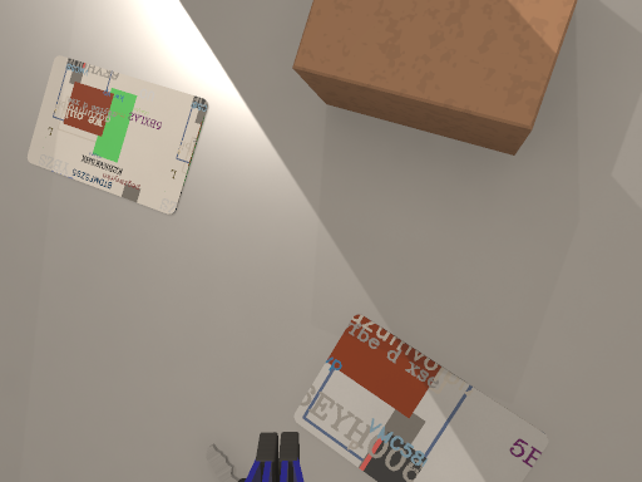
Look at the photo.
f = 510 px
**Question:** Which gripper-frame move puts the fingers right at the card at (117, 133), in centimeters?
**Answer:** left 7.9 cm, then up 10.2 cm, then forward 9.8 cm

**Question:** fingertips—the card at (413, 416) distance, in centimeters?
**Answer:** 6.4 cm

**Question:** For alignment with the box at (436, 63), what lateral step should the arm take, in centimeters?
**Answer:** right 4.9 cm

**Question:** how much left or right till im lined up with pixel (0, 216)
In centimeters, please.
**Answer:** left 14.5 cm

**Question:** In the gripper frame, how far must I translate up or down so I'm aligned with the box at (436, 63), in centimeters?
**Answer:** up 12.1 cm

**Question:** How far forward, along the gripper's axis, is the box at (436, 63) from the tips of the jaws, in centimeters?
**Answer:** 1.4 cm

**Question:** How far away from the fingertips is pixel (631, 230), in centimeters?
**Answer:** 14.5 cm

